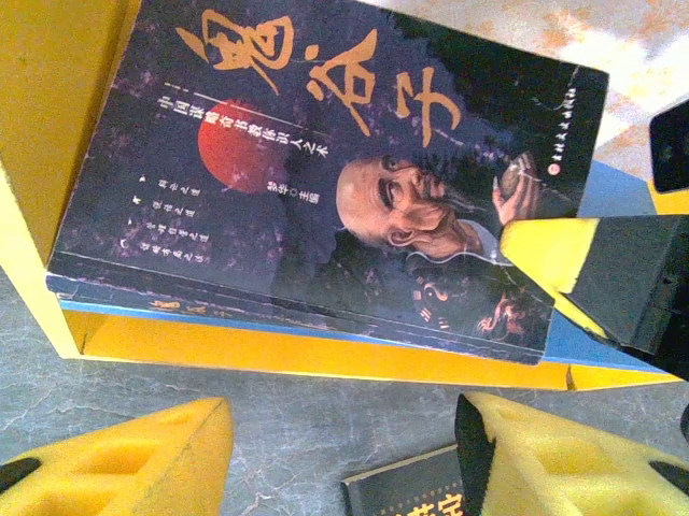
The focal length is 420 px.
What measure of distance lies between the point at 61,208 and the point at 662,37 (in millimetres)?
588

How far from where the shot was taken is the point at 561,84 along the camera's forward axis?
0.197 metres

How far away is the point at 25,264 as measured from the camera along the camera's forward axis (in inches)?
5.03

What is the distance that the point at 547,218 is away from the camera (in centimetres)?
19.8

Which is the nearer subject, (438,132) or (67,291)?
(67,291)

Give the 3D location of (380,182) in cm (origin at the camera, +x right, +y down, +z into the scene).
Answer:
(1.8, -3.3, 18.2)

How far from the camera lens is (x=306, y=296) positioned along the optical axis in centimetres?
16.4

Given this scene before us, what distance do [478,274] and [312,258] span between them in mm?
78

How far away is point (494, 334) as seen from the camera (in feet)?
0.629

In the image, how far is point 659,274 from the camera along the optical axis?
17.4 cm

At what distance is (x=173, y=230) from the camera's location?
0.154m

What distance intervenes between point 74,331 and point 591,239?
260mm

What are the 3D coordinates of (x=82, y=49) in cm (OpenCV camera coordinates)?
(-7.5, -6.1, 12.3)

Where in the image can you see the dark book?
(324, 161)

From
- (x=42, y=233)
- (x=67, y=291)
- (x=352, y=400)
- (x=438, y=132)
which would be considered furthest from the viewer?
(x=352, y=400)

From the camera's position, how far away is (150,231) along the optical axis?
0.151 metres

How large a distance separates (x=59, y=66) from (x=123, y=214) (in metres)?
0.054
